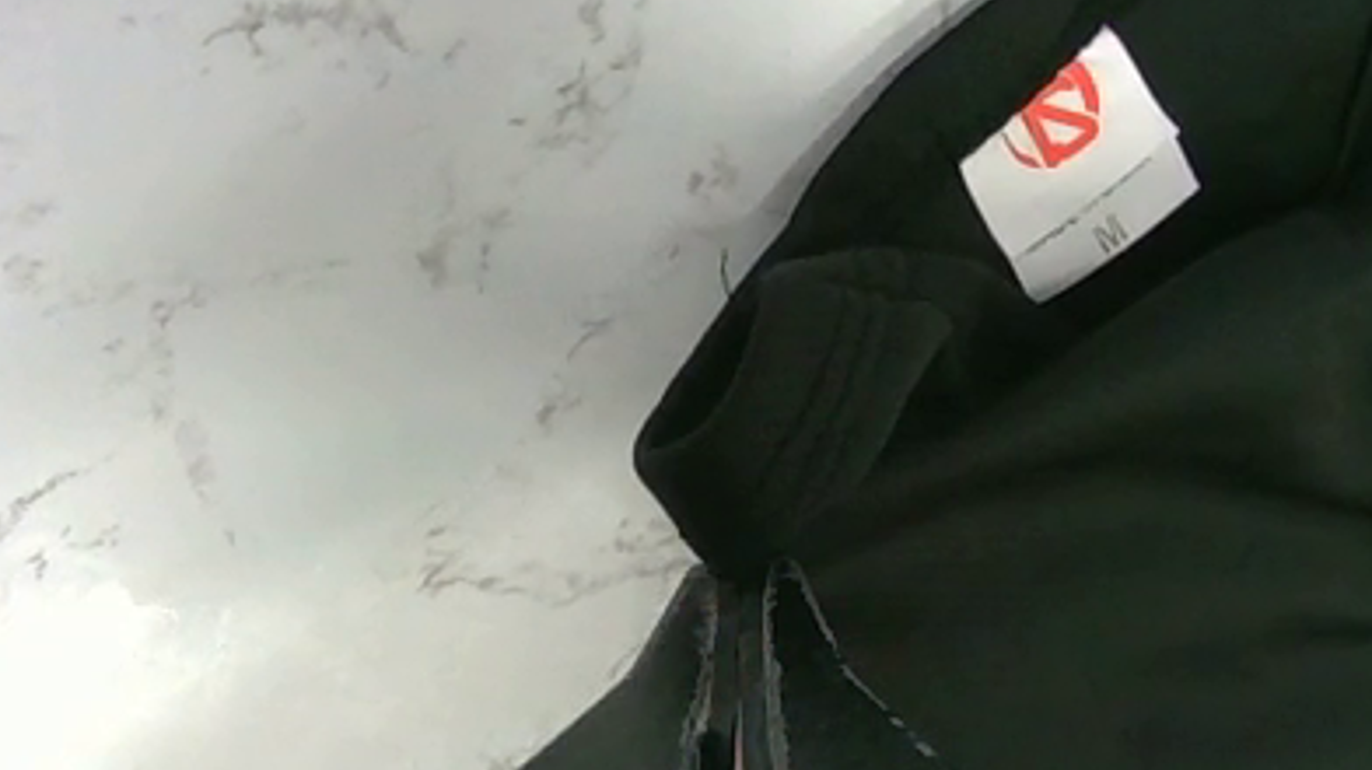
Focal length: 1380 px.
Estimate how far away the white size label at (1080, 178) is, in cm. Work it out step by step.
True size ≈ 2.3 cm
Opposite edges: (1030, 106), (1128, 247)
Size in pixels = √((1128 − 1030)² + (247 − 106)²) = 172 px
Distance = focal length × true size / size in pixels = 1380 × 2.3 / 172 = 18.5 cm
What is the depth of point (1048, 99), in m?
0.177
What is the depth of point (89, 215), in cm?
13.9
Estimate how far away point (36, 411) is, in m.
0.143
